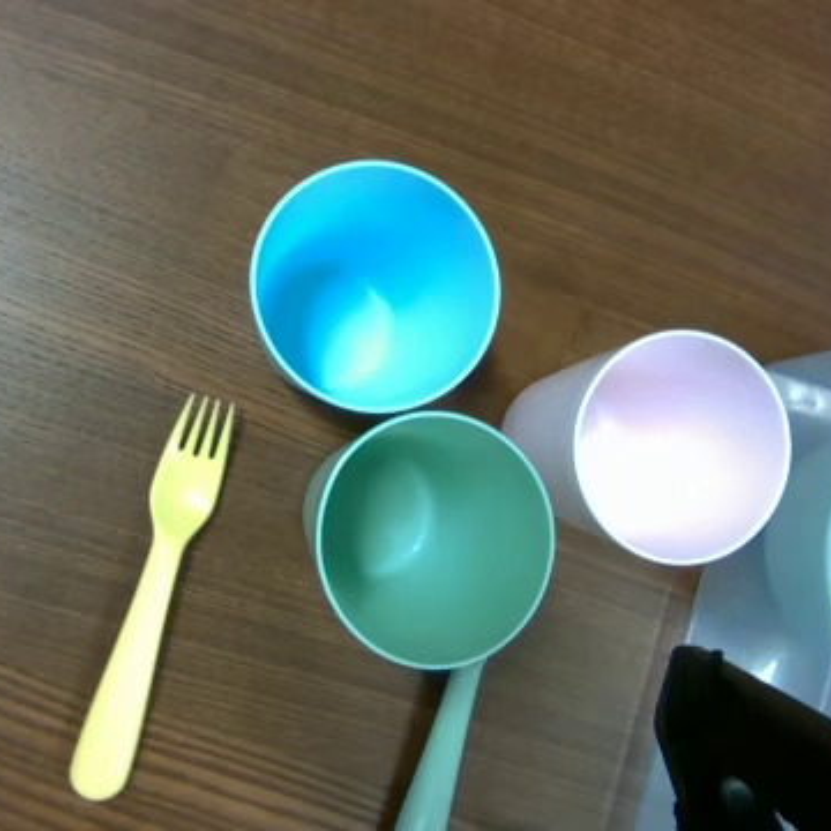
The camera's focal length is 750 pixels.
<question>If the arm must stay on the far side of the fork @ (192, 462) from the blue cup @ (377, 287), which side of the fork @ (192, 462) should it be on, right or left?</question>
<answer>left</answer>
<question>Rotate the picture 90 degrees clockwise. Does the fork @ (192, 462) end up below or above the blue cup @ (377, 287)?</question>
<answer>above</answer>
